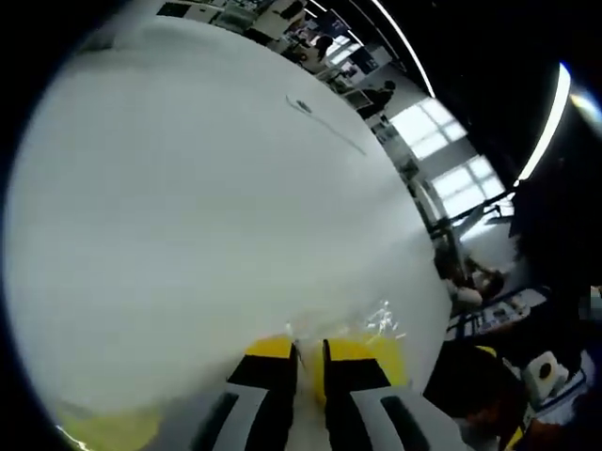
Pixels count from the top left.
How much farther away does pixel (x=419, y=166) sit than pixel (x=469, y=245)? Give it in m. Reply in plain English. Looks like 0.731 m.
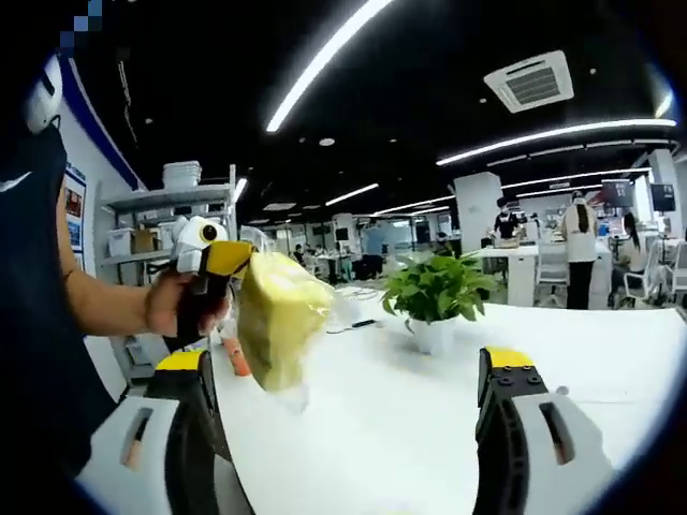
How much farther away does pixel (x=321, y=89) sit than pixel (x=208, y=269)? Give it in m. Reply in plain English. Looks like 1.798 m.
